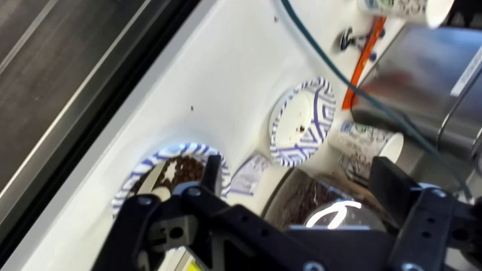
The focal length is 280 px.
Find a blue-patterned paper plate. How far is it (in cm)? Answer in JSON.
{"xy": [290, 155], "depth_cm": 45.0}
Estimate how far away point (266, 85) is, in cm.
38.7
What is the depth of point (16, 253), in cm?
27.4
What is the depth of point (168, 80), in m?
0.294
